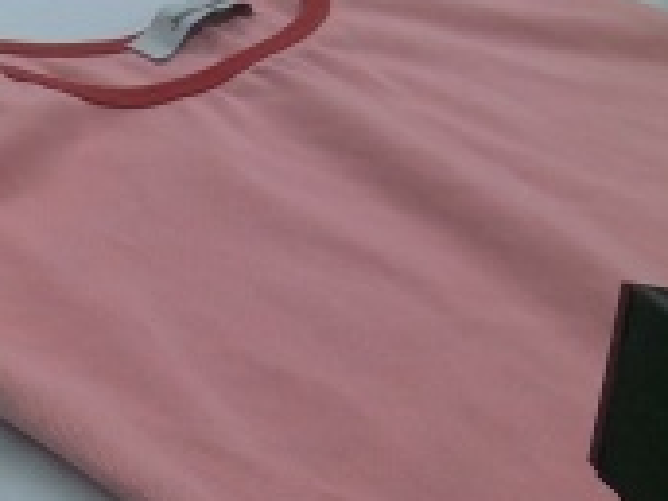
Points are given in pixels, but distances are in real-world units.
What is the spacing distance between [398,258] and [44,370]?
92 mm

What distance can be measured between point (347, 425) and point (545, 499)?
39 mm

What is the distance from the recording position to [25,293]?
0.585 feet

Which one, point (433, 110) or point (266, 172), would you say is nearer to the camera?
point (266, 172)

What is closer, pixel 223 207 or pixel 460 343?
pixel 460 343

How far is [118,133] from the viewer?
0.237m

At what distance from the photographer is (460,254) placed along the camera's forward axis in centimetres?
21.9

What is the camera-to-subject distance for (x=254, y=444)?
157mm

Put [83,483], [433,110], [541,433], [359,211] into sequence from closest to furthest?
[83,483]
[541,433]
[359,211]
[433,110]

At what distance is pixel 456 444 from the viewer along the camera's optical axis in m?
0.167

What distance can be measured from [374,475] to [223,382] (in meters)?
0.035

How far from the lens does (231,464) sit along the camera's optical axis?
0.152 m

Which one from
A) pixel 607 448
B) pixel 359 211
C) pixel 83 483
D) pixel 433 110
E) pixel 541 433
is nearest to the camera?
pixel 607 448

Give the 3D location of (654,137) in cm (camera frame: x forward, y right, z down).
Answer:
(28.9, 9.9, -3.5)

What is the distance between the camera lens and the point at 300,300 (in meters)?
0.193

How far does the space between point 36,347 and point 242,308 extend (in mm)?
46

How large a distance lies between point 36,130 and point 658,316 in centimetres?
18.4

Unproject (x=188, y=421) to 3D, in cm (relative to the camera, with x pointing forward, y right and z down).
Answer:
(15.8, -2.8, 3.3)

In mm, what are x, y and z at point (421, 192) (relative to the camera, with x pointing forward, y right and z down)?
(240, 23, -15)

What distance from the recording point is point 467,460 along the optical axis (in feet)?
0.540

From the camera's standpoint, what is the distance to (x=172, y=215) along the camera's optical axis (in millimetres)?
211

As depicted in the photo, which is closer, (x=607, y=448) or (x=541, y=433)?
(x=607, y=448)

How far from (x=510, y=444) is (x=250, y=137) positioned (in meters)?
0.121
